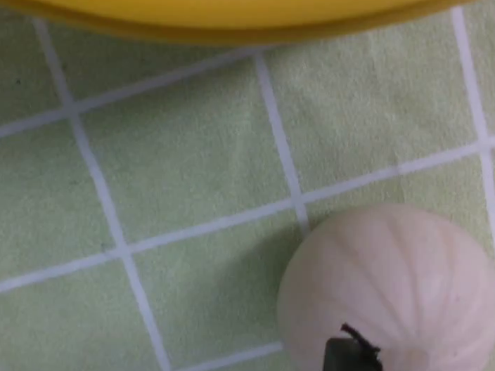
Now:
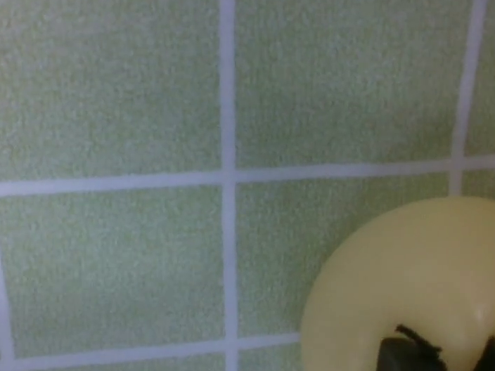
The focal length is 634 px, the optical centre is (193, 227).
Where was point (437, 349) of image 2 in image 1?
on the gripper
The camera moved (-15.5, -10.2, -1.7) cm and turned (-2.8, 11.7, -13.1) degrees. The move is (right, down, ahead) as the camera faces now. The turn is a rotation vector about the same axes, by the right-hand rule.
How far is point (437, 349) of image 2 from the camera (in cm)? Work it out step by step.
In image 1: it moves with the camera, so can't triangulate
Depth by eye ≈ 10.7 cm
